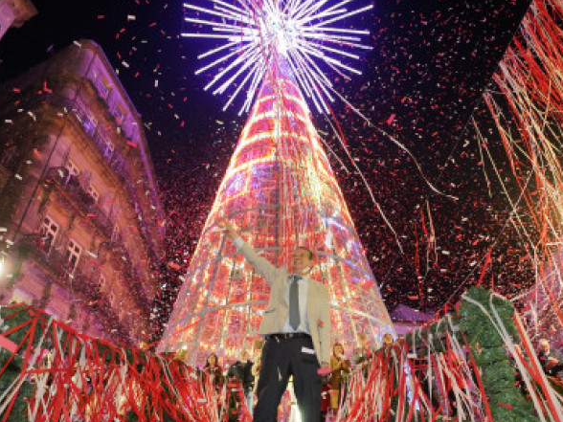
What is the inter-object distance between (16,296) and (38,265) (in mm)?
1663

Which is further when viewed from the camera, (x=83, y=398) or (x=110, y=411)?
(x=110, y=411)

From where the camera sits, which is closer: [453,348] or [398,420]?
[453,348]

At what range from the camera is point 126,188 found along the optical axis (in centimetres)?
2534

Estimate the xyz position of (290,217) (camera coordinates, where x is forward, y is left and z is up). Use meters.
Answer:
(8.36, -0.19, -0.14)

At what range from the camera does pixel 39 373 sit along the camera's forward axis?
2.18 metres

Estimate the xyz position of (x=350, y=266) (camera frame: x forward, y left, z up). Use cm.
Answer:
(775, -137, -110)

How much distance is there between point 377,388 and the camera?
14.8ft

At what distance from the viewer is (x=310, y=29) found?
993 cm

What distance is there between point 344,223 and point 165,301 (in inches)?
1213

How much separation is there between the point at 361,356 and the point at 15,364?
448 centimetres

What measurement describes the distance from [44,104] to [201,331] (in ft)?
56.1

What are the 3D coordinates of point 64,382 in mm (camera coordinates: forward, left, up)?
(2337, 1289, -1018)

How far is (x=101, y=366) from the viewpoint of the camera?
9.11ft

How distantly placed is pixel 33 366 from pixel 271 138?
7.98 metres

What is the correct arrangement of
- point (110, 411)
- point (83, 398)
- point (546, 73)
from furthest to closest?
point (546, 73)
point (110, 411)
point (83, 398)

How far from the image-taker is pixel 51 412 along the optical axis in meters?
2.28

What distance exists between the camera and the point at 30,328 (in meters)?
2.10

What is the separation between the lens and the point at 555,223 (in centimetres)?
1590

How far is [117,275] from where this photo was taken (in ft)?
79.8

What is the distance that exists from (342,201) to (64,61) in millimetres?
20265

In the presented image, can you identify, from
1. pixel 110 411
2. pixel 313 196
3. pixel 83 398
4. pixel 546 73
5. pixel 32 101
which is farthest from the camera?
pixel 32 101

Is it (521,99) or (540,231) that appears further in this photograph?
(540,231)
